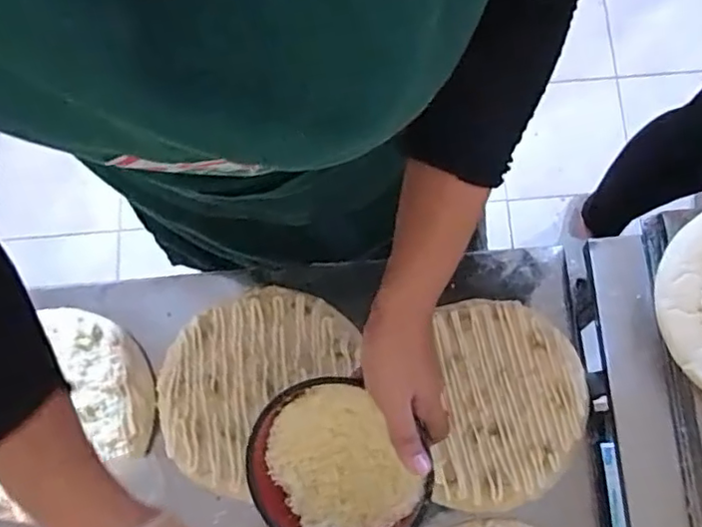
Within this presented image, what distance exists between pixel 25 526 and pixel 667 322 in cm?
62.5

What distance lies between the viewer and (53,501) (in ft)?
1.147

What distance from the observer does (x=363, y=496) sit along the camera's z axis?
48.0cm

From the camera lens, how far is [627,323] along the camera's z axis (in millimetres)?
548

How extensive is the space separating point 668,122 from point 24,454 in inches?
37.18

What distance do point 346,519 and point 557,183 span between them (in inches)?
46.90

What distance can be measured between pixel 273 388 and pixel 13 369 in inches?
9.69

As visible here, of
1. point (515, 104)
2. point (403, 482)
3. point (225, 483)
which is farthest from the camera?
point (225, 483)

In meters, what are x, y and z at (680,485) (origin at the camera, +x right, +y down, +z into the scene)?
(0.289, 0.194, 0.468)

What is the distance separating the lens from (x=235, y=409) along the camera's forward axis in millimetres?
584

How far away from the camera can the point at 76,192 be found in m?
1.481

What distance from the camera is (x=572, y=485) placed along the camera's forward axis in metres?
0.551

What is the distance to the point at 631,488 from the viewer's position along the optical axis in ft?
1.570

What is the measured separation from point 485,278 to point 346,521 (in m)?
0.279

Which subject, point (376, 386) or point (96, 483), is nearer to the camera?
point (96, 483)

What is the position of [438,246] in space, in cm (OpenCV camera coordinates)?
(6.2, -1.1, 41.5)

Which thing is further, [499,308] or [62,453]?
[499,308]

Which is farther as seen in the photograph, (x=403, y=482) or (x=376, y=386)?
(x=403, y=482)

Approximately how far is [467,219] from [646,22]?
1614mm

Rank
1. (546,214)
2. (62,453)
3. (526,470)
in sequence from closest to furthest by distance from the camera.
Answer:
(62,453), (526,470), (546,214)

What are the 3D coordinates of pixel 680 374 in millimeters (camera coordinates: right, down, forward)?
(286, 96, 473)

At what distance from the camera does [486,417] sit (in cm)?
53.7

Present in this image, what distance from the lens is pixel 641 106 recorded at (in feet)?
4.443
